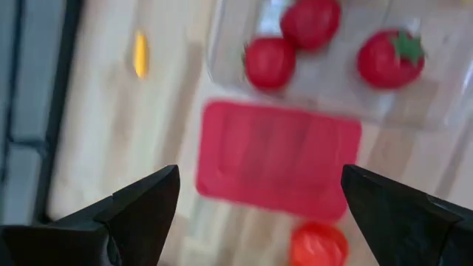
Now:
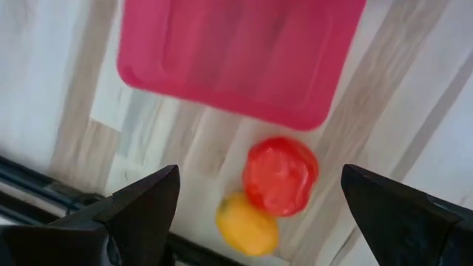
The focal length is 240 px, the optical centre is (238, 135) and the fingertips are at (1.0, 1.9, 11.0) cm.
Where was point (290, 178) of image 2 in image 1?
[325, 254]
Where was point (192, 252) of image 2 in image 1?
out of view
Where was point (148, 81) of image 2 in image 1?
[211, 187]
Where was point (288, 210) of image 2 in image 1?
out of view
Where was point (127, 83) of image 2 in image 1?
[199, 192]
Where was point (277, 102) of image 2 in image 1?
[308, 192]
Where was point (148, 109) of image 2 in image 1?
[209, 202]
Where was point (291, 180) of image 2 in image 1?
[327, 256]
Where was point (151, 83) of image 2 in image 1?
[213, 187]
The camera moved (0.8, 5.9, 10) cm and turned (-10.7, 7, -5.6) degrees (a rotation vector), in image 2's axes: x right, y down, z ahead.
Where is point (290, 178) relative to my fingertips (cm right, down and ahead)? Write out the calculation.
In image 1: (325, 254)
Lens distortion: small, but the parallax is too slight for a reliable depth
Depth ~ 23.3 cm
Right of the camera = (x - centre x) * depth / focal length = (290 - 238) * 23.3 / 240 = 5.0 cm
Down from the camera = (y - centre y) * depth / focal length = (178 - 135) * 23.3 / 240 = 4.2 cm
Offset = (right, down, depth) - fingertips = (5.0, 4.2, 23.3) - (1.0, 1.9, 11.0) = (4.0, 2.3, 12.3) cm
If I closed now, would that point be between the fingertips? no
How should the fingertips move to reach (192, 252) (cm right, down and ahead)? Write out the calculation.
In image 1: out of view, so can't triangulate
Depth ~ 31.6 cm
Right of the camera ~ -6.2 cm
Down from the camera ~ 15.5 cm
Offset = (right, down, depth) - fingertips = (-6.2, 15.5, 31.6) - (1.0, 1.9, 11.0) = (-7.2, 13.6, 20.6) cm
If I closed now, would that point be between the fingertips? no
